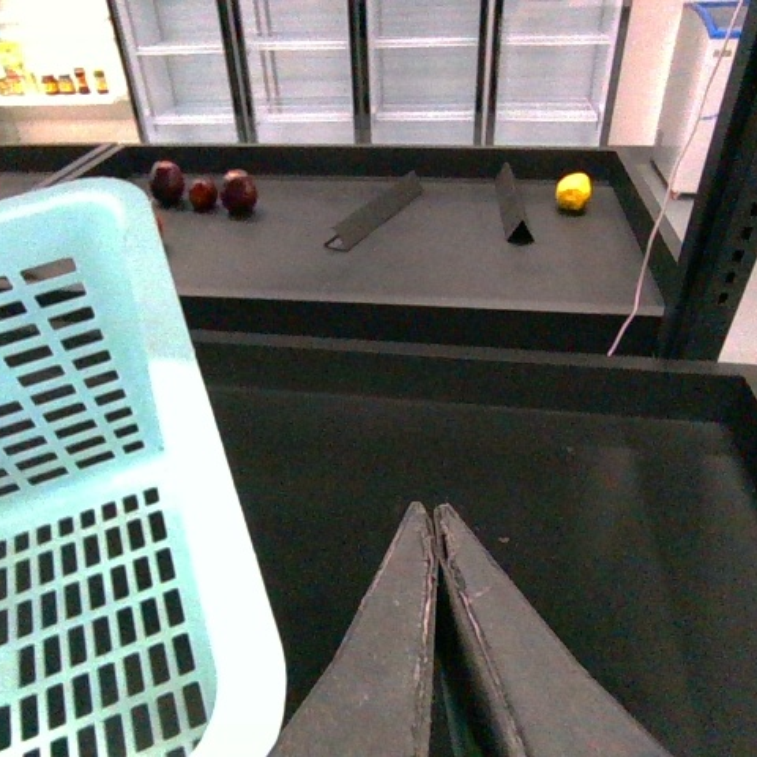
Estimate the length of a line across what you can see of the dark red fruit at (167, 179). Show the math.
Actual span ≈ 9.2 cm
Endpoints: (167, 161), (167, 205)
Apparent span = 205 - 161 = 44 px
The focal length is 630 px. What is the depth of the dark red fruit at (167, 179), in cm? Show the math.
Distance from the camera = focal length * actual span / apparent span = 630 * 9.2 / 44 = 131.7 cm
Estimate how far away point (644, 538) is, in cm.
61.0
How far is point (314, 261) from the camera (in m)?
1.107
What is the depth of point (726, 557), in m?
0.588
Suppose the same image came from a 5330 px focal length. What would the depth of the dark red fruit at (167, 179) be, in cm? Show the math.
Distance from the camera = focal length * actual span / apparent span = 5330 * 9.2 / 44 = 1114.5 cm
